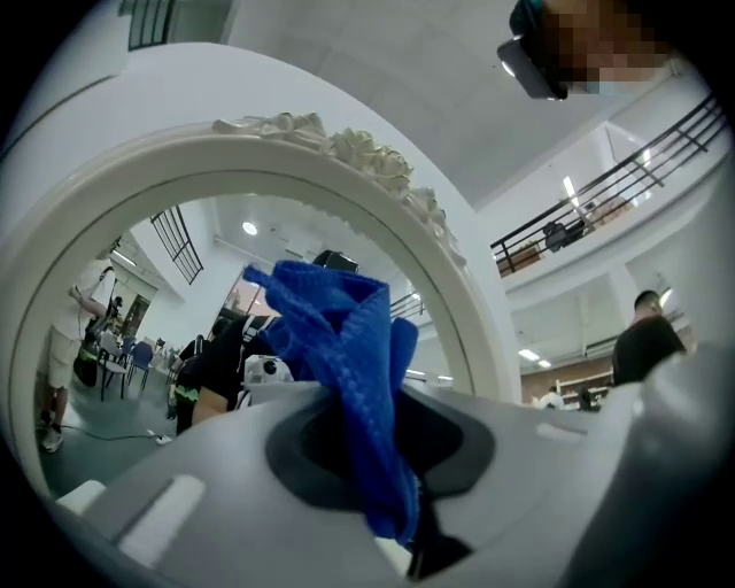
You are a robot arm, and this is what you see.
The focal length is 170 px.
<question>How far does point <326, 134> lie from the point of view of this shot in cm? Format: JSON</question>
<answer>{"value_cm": 14.2}</answer>
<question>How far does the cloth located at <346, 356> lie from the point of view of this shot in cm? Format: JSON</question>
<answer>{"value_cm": 8.5}</answer>
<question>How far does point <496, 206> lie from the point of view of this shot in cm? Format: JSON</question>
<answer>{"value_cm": 301.8}</answer>
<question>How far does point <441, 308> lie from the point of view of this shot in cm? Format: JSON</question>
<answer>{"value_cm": 20.8}</answer>
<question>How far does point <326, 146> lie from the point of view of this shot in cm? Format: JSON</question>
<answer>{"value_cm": 14.4}</answer>
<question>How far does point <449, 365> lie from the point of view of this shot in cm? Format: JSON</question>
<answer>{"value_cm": 20.4}</answer>
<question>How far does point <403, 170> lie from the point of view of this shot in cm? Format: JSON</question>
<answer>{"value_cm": 17.7}</answer>
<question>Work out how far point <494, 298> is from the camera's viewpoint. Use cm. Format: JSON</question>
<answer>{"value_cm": 37.2}</answer>
